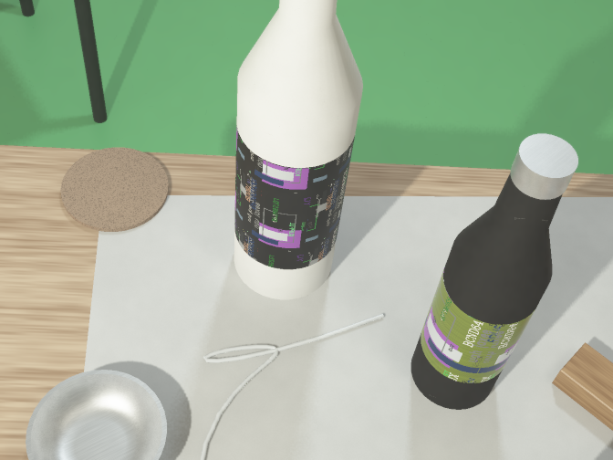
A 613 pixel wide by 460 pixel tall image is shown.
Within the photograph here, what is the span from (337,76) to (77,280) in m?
0.272

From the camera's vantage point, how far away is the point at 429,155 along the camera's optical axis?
1807mm

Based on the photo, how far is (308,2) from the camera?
46.3 centimetres

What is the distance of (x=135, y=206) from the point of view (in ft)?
2.264

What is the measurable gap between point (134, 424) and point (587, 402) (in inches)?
12.25

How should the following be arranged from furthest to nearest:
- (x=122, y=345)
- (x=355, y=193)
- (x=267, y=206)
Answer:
(x=355, y=193), (x=122, y=345), (x=267, y=206)

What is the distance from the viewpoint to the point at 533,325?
657mm

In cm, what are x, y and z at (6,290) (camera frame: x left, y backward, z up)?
(22.1, -64.0, -4.5)

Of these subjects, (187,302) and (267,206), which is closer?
(267,206)

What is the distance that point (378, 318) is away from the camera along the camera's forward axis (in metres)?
0.648

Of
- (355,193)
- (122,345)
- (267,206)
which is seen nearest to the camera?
(267,206)

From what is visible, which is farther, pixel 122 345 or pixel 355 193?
pixel 355 193

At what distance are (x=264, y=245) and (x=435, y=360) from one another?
0.458ft

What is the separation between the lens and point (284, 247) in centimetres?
60.1

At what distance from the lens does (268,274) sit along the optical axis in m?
0.630

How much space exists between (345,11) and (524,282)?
166.3 cm

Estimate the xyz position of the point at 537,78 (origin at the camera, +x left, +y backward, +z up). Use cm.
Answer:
(-51.8, -197.3, 33.9)

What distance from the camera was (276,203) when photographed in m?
0.564

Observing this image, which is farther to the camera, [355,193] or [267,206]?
[355,193]

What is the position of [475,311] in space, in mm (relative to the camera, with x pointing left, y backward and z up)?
(-99, -515, -48)

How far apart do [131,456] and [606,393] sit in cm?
32.3

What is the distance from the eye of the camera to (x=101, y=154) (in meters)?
0.720

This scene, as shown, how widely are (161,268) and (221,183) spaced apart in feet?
0.314
